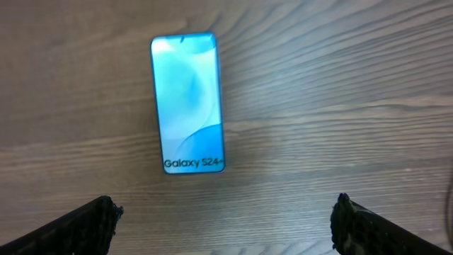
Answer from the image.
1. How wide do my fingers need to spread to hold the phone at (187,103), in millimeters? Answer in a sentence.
The real width of the phone at (187,103) is roughly 74 mm.
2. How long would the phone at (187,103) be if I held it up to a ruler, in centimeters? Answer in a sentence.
End to end, the phone at (187,103) spans about 15.6 cm.
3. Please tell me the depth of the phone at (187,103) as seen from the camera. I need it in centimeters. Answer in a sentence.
The distance from the camera to the phone at (187,103) is 25.9 cm.
